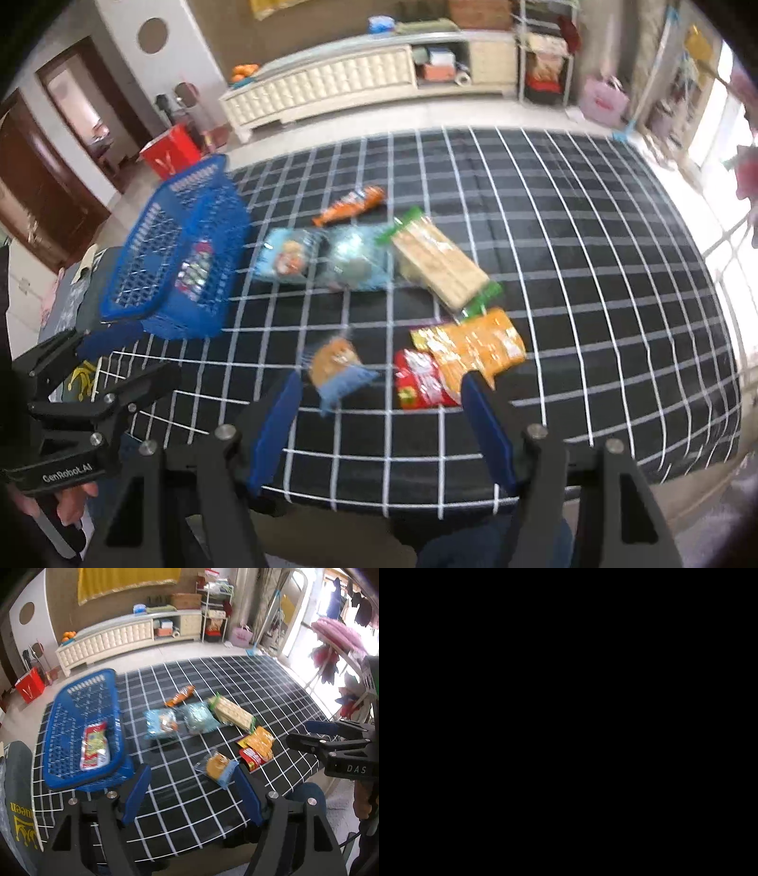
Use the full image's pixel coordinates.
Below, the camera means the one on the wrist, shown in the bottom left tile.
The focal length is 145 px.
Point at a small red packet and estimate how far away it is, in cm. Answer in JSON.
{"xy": [252, 757], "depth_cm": 29.2}
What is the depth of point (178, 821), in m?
0.23
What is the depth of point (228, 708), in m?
0.35
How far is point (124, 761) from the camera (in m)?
0.17
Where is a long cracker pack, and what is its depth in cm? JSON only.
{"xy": [230, 712], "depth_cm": 34.7}
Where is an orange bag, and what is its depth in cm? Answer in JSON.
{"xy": [260, 740], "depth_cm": 32.3}
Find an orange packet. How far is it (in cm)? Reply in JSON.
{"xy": [179, 696], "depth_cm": 37.1}
